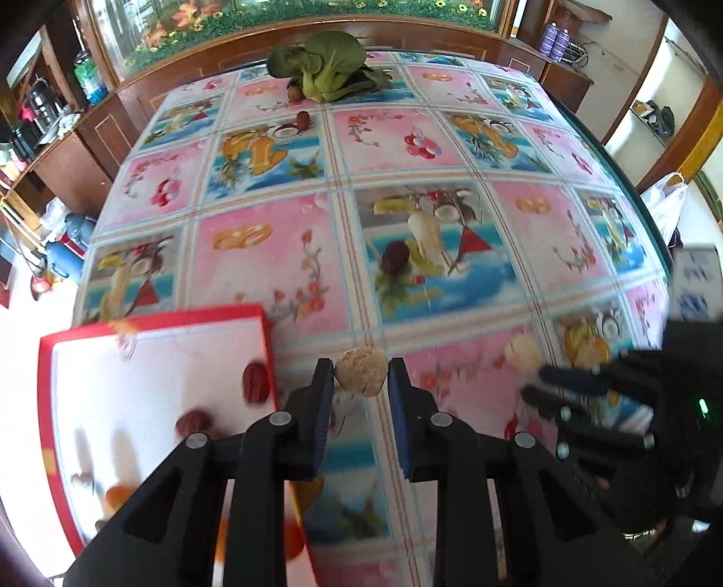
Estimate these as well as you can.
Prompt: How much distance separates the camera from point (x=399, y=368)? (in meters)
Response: I'd estimate 0.108 m.

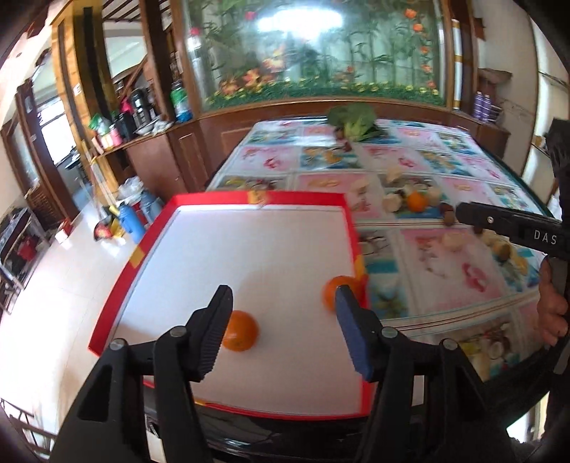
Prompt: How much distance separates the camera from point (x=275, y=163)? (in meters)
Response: I'd estimate 0.442 m.

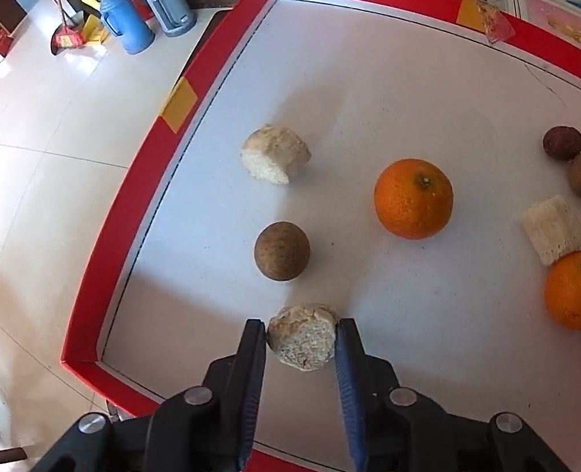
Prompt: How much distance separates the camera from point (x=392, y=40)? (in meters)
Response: I'd estimate 0.184 m.

